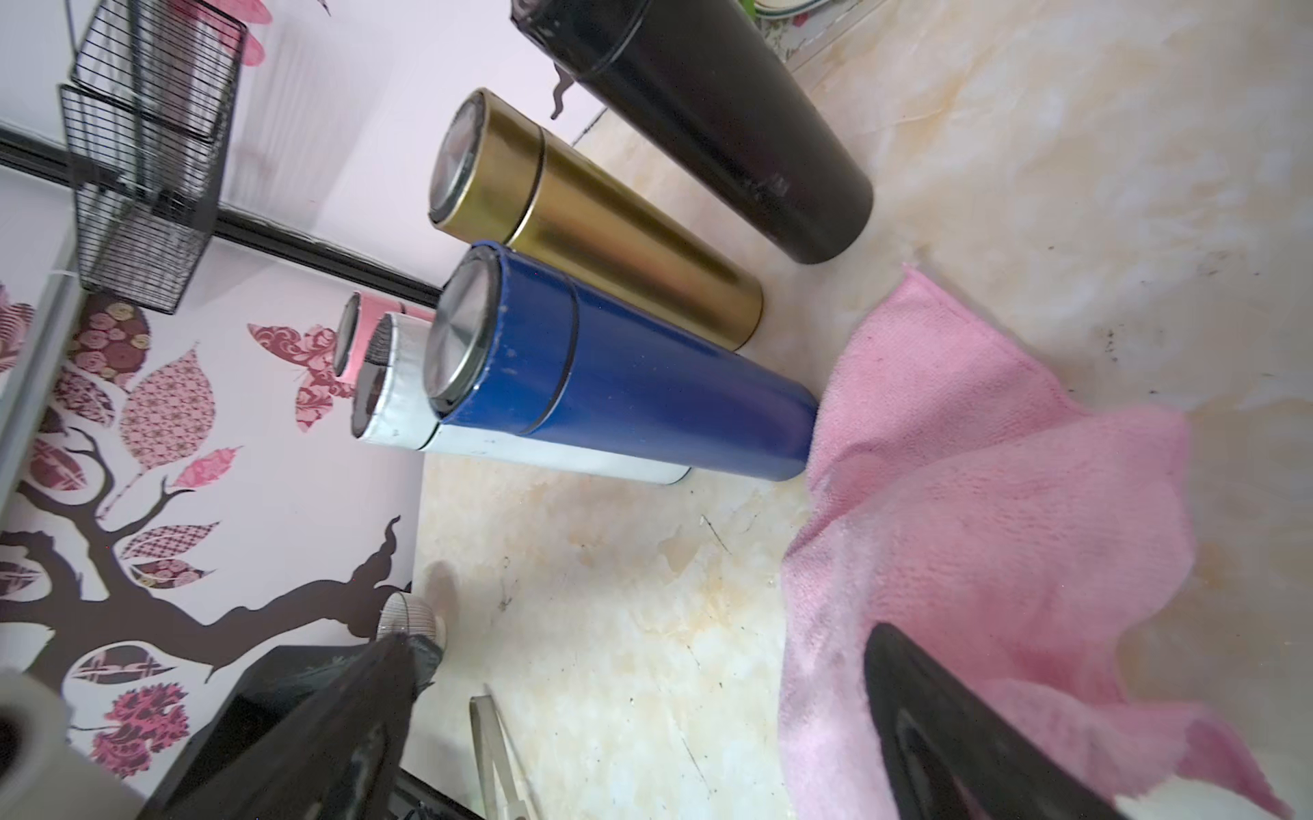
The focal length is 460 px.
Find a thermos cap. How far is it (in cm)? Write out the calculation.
Location: (462, 329)
Endpoints: (437, 412), (488, 247)
Size in the image = sqrt((488 - 437)**2 + (412 - 247)**2) = 173 px
True size ~ 5.8 cm
Depth = focal length * true size / size in the image = 460 * 5.8 / 173 = 15.4 cm
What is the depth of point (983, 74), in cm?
26.3
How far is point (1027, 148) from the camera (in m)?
0.241
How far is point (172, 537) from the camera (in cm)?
59.6
